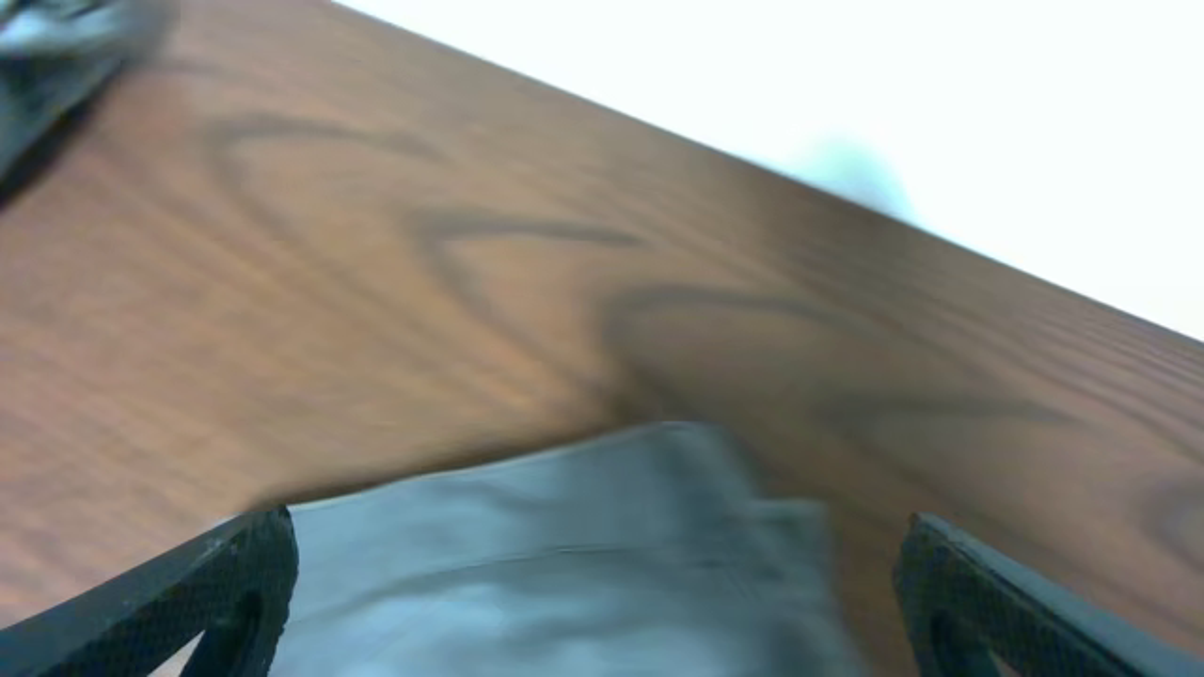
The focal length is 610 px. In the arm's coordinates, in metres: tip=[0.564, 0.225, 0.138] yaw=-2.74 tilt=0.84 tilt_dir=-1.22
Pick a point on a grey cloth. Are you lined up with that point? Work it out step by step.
Grey cloth: pixel (595, 557)
Going straight down, the gripper lands at: (578, 579)
Gap right in the picture ≈ 0.006 m
Gap up in the picture ≈ 0.006 m
Picture right, in the arm's axes = (cos(yaw), sin(yaw)) = (cos(-2.74), sin(-2.74)) = (-0.920, -0.391)
Picture up, in the arm's axes = (-sin(yaw), cos(yaw)) = (0.391, -0.920)
Move = gap right × picture right + gap up × picture up = 0.006 × (-0.920, -0.391) + 0.006 × (0.391, -0.920) = (-0.003, -0.008) m
Goal = tip + move = (0.564, 0.225) + (-0.003, -0.008) = (0.561, 0.217) m
Distance to move = √((-0.003)² + (-0.008)²) = 0.009 m
Lined up (within 0.02 m)? 0.009 < 0.02, so yes
